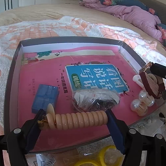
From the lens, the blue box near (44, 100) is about 123 mm away.
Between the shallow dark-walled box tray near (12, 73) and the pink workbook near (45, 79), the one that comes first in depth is the shallow dark-walled box tray.
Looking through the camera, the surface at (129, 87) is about 209 mm away.
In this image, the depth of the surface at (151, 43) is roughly 452 mm.
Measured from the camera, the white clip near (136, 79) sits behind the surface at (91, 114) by 107 mm.
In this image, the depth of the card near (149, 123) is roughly 146 mm.
